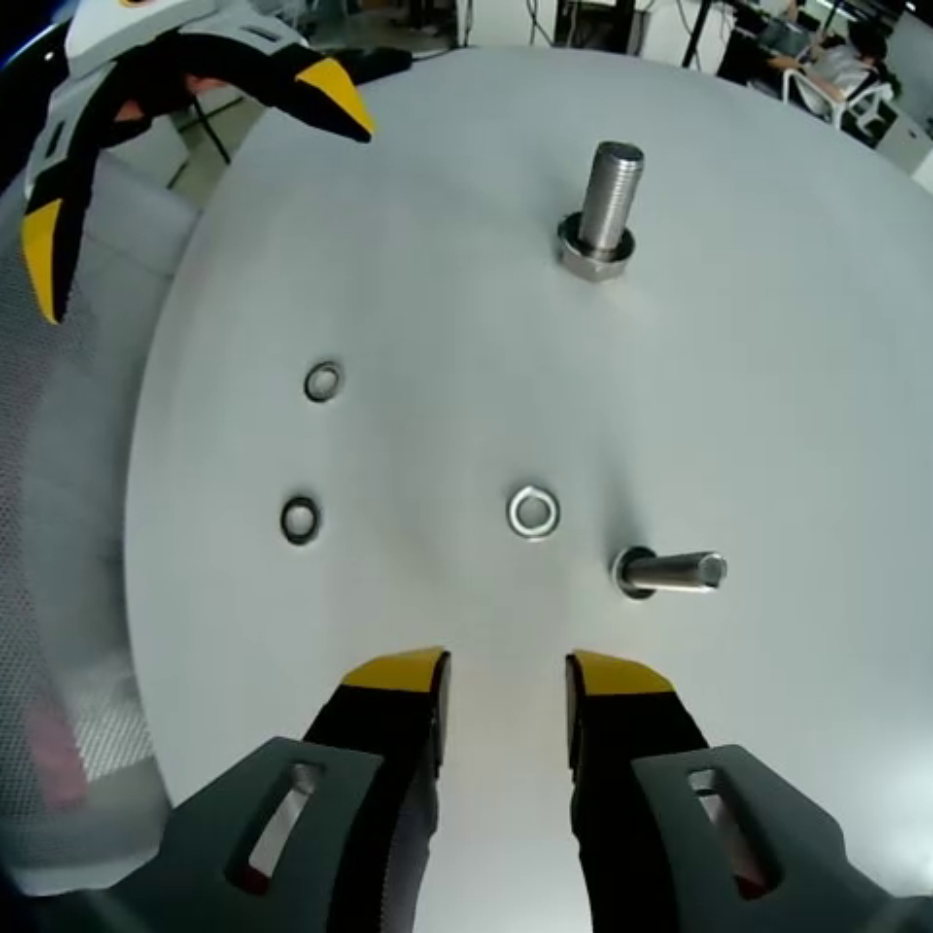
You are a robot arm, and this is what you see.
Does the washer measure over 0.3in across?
Yes
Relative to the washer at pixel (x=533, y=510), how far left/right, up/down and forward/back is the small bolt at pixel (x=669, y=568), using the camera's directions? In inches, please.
Right: 1.4in, down: 0.5in, back: 1.6in
